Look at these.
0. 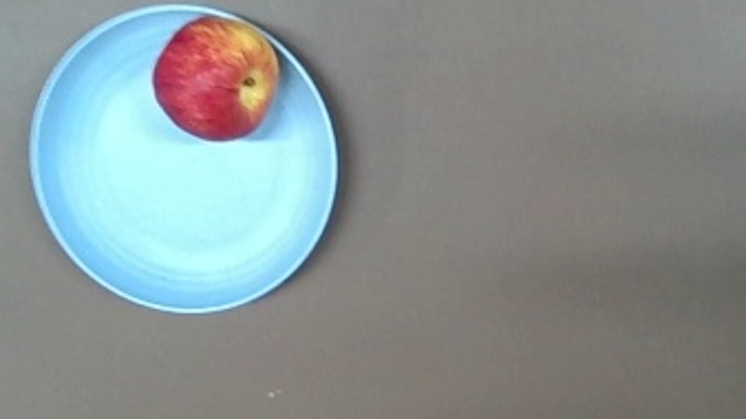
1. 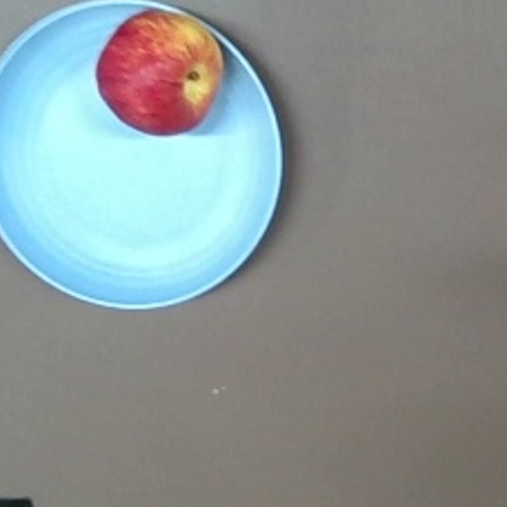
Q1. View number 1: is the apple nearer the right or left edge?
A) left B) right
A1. A

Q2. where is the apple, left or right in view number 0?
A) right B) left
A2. B

